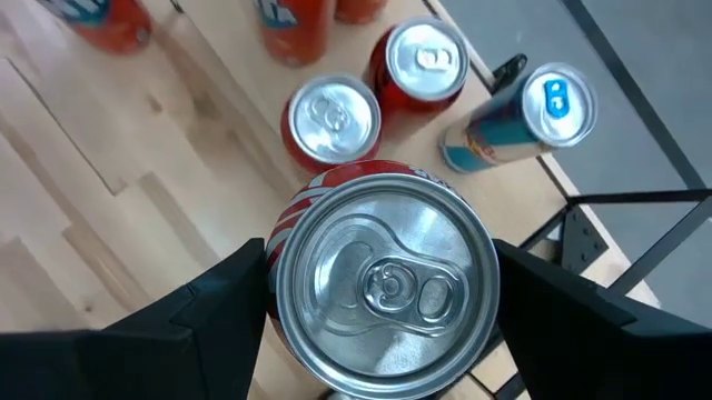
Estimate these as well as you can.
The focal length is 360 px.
- please estimate depth for the Red Bull can at (x=535, y=120)
Report lengths in centimetres.
- The depth is 22.0 cm.
- To center the gripper on the large red can at (x=297, y=21), go left or right?
- Pretty sure it's left.
- Tell me how far the end effector's fingertips are from the Coca-Cola can at (x=384, y=268). Report lengths in centimetres.
- roughly 2.2 cm
- How far away along the pointing direction is the large red can at (x=297, y=21) from the gripper fingertips (centimetres)?
- It's 18.6 cm.
- Left or right of the claw is the Red Bull can at (x=535, y=120)?
- Confirmed: right.
